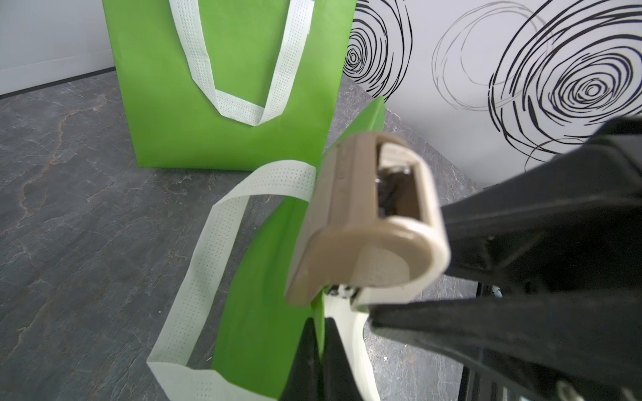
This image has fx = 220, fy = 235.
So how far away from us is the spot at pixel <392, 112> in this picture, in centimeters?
approximately 65.7 centimeters
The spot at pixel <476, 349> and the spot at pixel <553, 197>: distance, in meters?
approximately 0.054 meters
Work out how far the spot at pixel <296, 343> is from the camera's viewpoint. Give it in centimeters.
approximately 11.1 centimeters
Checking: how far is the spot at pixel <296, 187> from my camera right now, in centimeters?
approximately 13.6 centimeters
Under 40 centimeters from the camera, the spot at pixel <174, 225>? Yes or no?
yes
